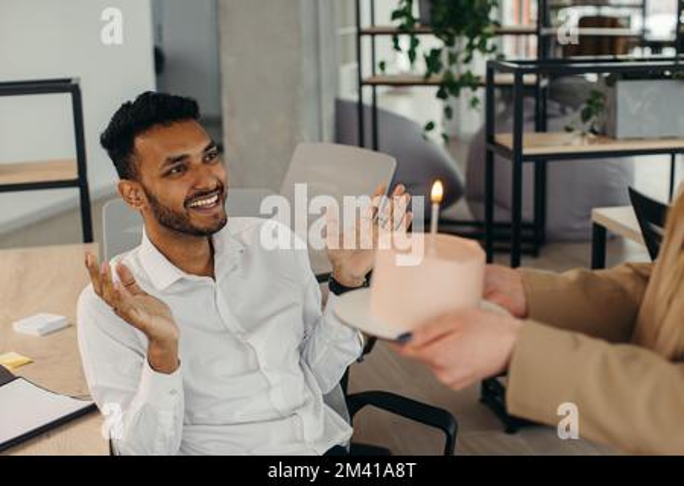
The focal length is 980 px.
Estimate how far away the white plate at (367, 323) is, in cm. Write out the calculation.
Edges: (341, 294), (505, 311)
True span ~ 16.0 cm
Apparent span = sqrt((505 - 341)**2 + (311 - 294)**2) = 165 px
Distance from the camera = focal length * true span / apparent span = 980 * 16.0 / 165 = 95.0 cm
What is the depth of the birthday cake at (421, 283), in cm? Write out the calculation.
Edges: (371, 282), (483, 281)
True span ~ 10.4 cm
Apparent span = sqrt((483 - 371)**2 + (282 - 281)**2) = 112 px
Distance from the camera = focal length * true span / apparent span = 980 * 10.4 / 112 = 91.0 cm
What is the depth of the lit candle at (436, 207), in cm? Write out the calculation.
Edges: (438, 179), (431, 233)
True span ~ 5.8 cm
Apparent span = sqrt((438 - 431)**2 + (233 - 179)**2) = 54 px
Distance from the camera = focal length * true span / apparent span = 980 * 5.8 / 54 = 105.3 cm
